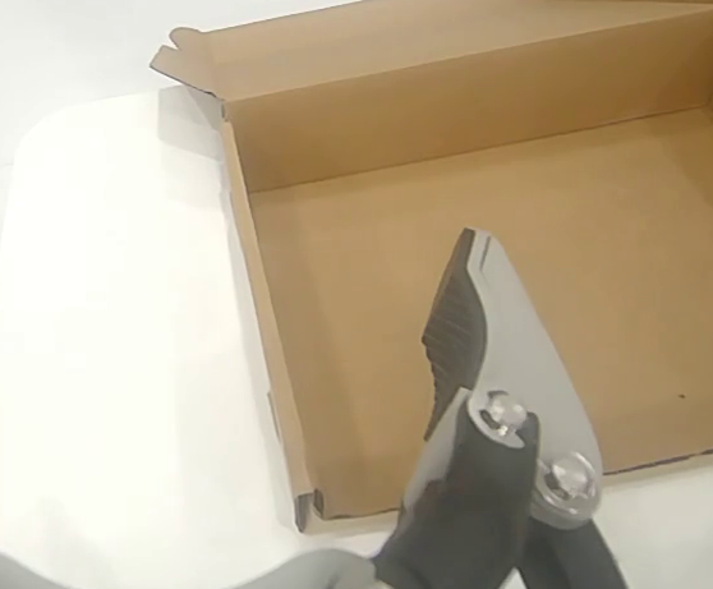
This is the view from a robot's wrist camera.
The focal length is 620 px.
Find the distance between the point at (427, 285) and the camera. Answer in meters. 0.369 m
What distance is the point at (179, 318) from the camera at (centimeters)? 35.5 cm
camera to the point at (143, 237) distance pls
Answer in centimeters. 38.4 cm
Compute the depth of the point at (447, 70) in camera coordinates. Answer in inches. 14.9 in
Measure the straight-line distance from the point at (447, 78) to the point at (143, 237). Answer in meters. 0.211 m
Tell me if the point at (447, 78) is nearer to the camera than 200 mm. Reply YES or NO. NO
